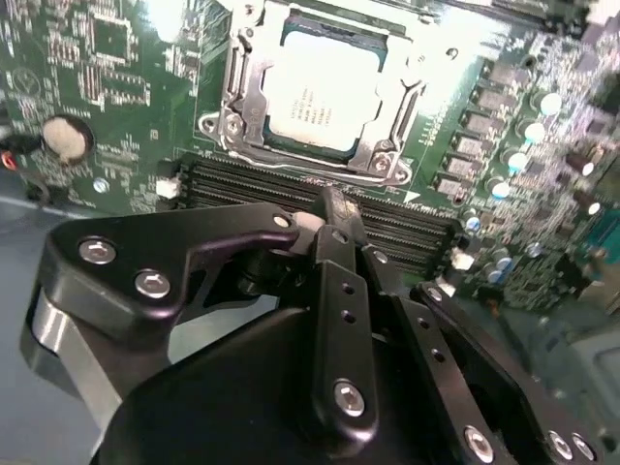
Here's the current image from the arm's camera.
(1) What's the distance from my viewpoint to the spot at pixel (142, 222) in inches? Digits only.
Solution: 3.4
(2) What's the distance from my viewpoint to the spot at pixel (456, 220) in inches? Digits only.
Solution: 7.8
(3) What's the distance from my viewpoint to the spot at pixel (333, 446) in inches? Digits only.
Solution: 2.4
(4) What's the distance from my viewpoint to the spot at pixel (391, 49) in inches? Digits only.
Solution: 6.0
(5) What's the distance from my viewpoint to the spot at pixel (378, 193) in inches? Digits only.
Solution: 7.6
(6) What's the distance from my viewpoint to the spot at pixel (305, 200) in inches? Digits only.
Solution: 7.7
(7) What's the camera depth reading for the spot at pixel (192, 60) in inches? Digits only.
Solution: 6.5
